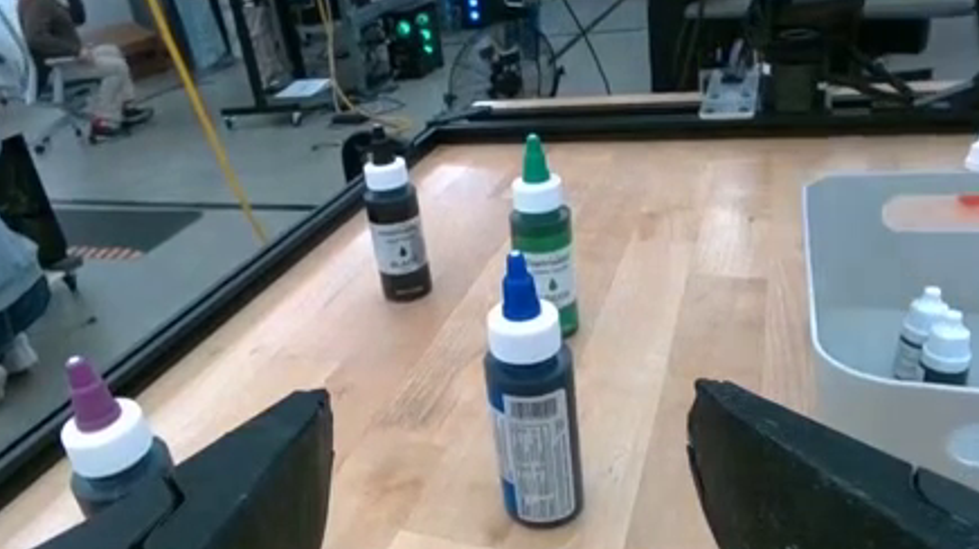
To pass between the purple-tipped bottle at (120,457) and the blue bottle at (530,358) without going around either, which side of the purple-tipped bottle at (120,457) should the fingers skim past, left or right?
right
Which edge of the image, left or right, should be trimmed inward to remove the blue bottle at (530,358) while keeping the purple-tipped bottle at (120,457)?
right
